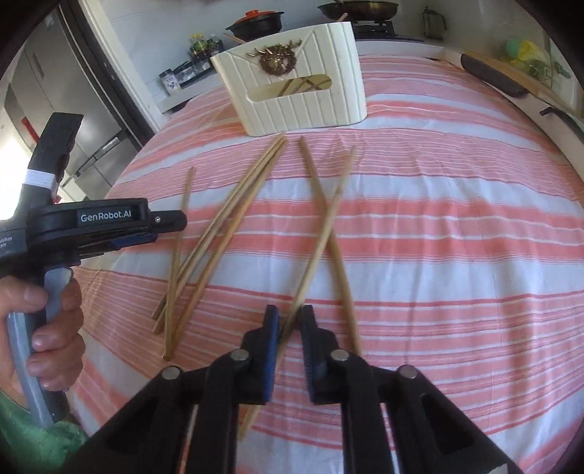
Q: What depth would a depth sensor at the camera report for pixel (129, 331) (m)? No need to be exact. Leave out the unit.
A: 0.15
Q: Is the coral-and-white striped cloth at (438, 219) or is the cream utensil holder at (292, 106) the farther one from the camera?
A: cream utensil holder
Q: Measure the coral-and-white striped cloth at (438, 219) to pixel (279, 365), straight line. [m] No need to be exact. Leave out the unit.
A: 0.14
